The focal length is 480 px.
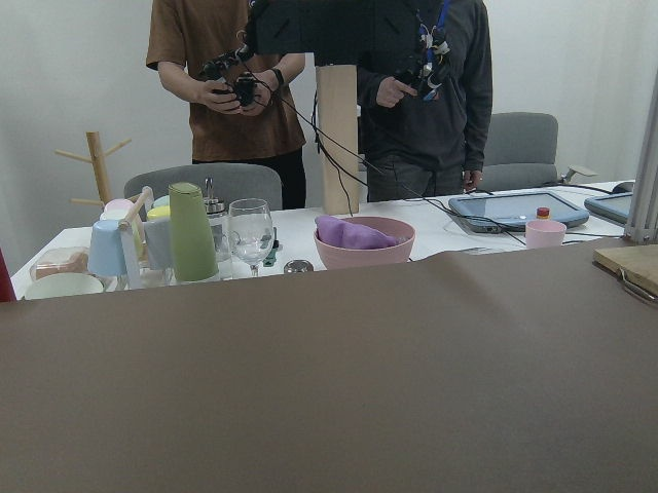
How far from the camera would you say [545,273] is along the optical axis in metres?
0.703

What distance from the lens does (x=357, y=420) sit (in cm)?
43.4

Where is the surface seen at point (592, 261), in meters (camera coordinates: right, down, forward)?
(0.404, 0.018, 0.733)

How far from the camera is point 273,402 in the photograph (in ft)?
1.517

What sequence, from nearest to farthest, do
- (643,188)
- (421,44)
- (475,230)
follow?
(643,188) → (475,230) → (421,44)

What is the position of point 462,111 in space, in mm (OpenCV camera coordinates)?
(466, -487, 1686)

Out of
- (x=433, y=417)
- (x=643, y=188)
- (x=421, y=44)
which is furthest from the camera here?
(x=421, y=44)

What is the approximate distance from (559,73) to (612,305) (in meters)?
2.532

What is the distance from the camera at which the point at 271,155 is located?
1.647 m

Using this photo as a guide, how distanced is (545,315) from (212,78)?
4.125 ft

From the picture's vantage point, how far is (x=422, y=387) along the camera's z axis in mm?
473

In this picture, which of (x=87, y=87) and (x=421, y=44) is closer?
(x=421, y=44)

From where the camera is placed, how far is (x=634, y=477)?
1.196ft

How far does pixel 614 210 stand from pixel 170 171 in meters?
1.195

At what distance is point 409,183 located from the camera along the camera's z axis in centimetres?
168.7

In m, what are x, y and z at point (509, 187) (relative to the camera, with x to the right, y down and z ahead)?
(0.885, -0.306, 2.357)

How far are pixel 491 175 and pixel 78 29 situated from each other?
2053mm

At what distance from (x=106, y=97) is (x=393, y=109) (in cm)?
149.3

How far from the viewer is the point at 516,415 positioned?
1.416 ft

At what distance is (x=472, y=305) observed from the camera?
24.52 inches

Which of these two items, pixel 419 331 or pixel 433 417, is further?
pixel 419 331

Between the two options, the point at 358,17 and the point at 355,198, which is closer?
the point at 358,17

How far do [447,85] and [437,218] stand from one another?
57.8 centimetres
